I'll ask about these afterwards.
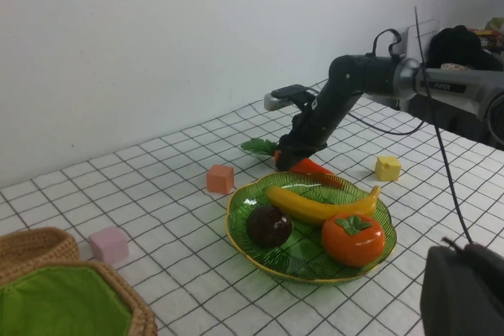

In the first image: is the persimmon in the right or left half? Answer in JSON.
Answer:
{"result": "right"}
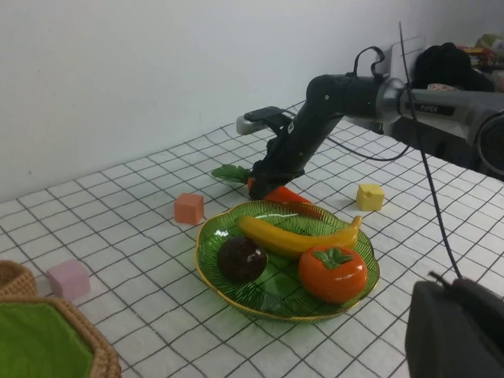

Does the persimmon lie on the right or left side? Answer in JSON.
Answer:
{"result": "right"}
